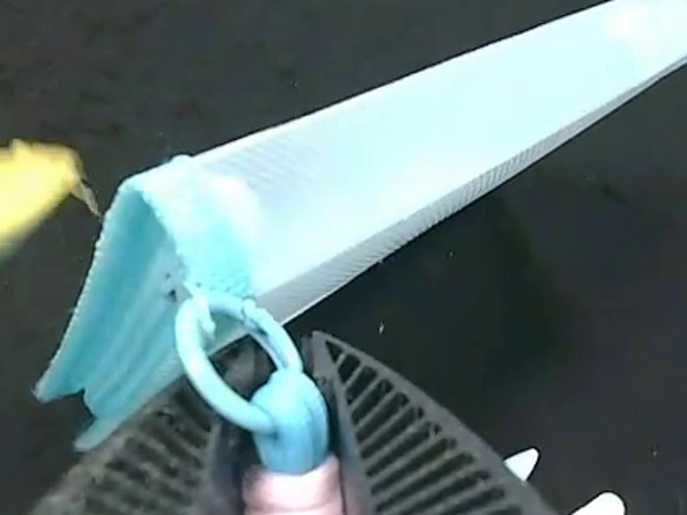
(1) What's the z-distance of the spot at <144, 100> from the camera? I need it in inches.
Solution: 12.2 in
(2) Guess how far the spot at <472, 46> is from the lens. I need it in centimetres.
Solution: 37.0 cm
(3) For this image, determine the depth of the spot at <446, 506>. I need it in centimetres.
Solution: 9.2 cm
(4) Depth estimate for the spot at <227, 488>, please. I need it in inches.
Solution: 4.1 in
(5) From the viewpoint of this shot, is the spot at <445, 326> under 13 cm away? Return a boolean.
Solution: false
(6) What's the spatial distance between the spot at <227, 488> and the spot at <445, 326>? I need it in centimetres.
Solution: 20.9 cm
